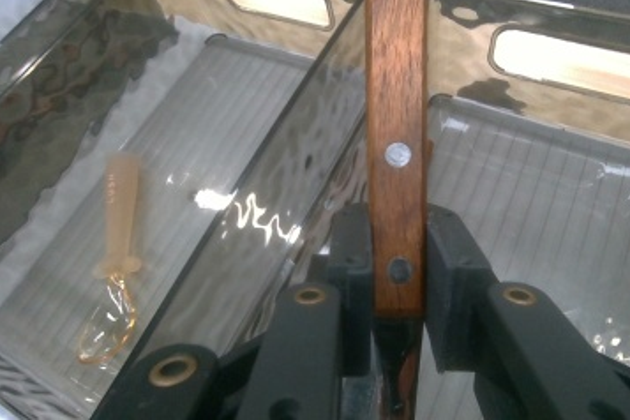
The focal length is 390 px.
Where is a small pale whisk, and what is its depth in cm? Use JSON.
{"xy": [113, 262], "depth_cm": 21.9}
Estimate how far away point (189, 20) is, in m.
0.283
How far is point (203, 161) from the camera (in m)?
0.254
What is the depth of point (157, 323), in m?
0.135
